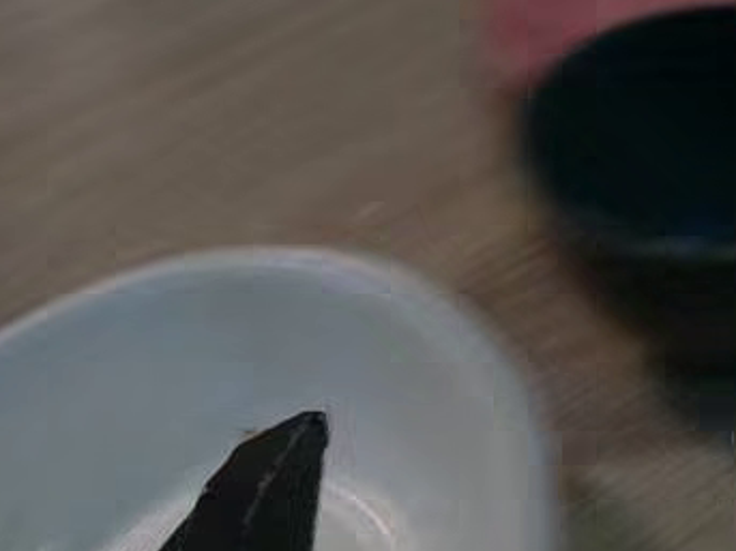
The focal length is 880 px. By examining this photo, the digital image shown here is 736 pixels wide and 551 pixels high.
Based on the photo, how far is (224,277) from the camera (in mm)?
211

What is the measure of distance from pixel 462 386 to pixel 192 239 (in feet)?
0.550

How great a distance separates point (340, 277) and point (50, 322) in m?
0.072

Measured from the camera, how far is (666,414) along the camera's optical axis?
8.10 inches

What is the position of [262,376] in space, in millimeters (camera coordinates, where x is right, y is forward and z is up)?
(-25, 212, -24)

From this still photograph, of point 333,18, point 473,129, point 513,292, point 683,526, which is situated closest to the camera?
point 683,526

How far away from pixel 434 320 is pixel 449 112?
0.555 feet

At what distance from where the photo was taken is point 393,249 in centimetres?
28.1

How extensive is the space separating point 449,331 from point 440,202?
12.2 cm

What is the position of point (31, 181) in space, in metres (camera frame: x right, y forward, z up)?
(-0.135, 0.375, 0.038)

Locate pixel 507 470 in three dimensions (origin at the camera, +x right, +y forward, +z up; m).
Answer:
(0.025, 0.154, -0.035)

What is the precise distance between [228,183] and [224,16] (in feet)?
0.480

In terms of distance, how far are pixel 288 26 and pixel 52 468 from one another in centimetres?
26.7

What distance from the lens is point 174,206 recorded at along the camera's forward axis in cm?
33.4

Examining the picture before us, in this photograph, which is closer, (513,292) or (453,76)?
(513,292)

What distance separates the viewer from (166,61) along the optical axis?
0.428 meters

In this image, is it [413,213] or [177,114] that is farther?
[177,114]

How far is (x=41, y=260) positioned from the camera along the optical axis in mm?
330

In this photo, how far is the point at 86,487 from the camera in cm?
21.4

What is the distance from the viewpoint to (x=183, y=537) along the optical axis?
0.080m

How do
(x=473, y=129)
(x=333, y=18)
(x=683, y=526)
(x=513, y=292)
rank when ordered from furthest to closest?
(x=333, y=18) → (x=473, y=129) → (x=513, y=292) → (x=683, y=526)

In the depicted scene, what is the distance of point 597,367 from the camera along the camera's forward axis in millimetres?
223
